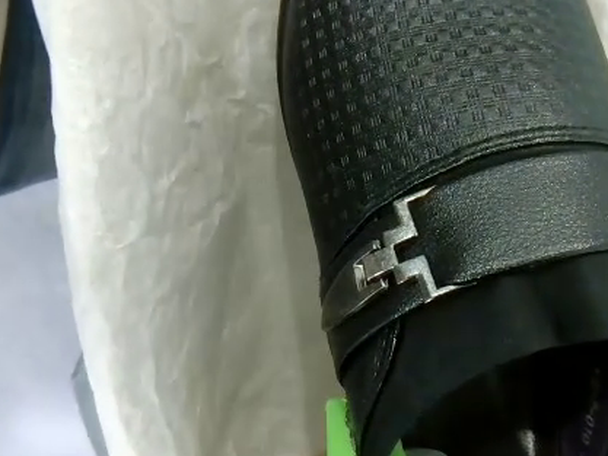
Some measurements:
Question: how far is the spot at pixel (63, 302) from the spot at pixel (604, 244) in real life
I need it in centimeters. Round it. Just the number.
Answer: 124

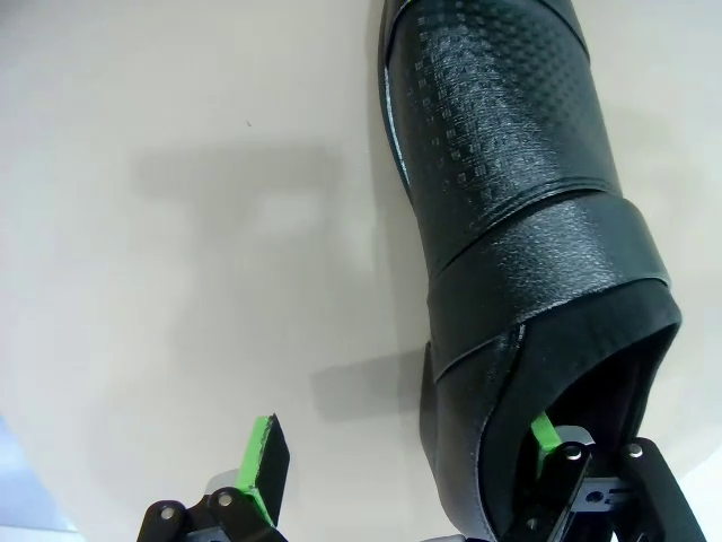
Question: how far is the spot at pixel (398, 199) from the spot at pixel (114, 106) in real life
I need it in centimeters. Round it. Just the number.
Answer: 12

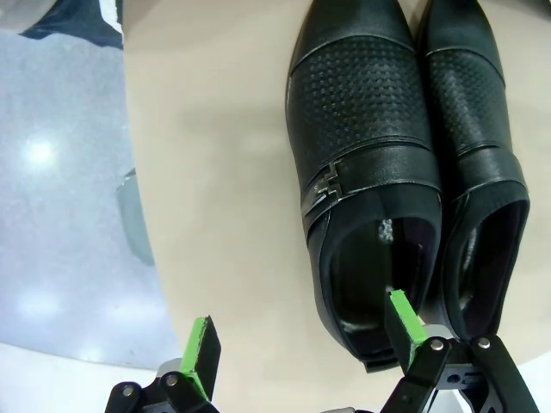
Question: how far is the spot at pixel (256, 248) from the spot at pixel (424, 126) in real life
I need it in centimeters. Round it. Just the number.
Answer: 16

